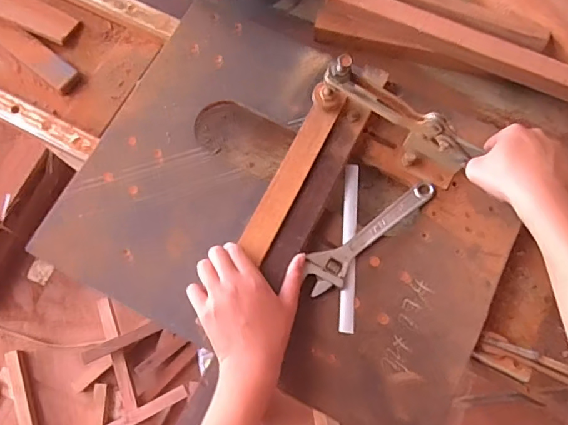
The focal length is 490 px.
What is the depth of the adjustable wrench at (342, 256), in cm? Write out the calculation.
Edge pixels: (306, 274), (435, 192)
True span across the view ~ 17.5 cm
Apparent span = sqrt((435 - 306)**2 + (274 - 192)**2) = 153 px
Distance from the camera = focal length * true span / apparent span = 490 * 17.5 / 153 = 56.0 cm
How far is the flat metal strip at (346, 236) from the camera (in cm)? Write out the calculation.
Edge pixels: (351, 164), (345, 333)
True span across the view ~ 19.8 cm
Apparent span = sqrt((351 - 345)**2 + (333 - 164)**2) = 169 px
Distance from the camera = focal length * true span / apparent span = 490 * 19.8 / 169 = 57.4 cm
